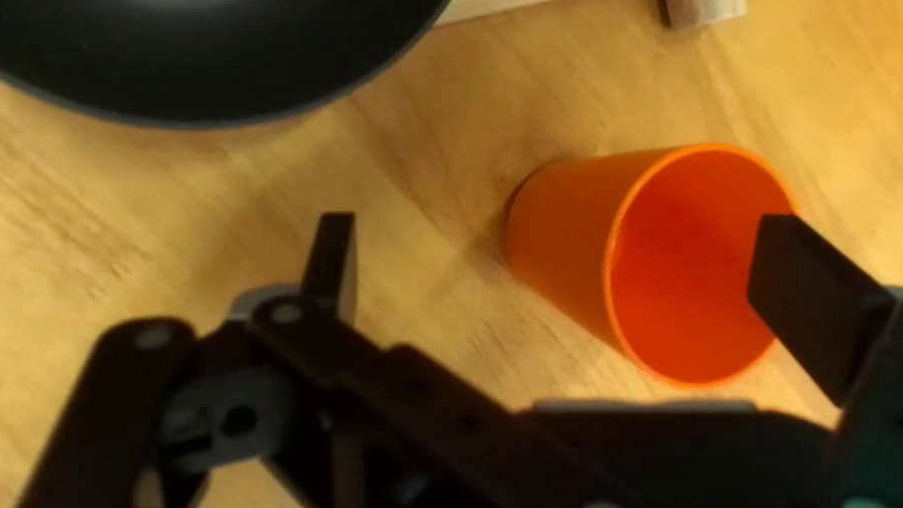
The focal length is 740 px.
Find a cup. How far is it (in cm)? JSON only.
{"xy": [568, 229], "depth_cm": 24.2}
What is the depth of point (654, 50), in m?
0.316
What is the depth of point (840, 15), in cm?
35.5
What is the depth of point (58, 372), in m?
0.238
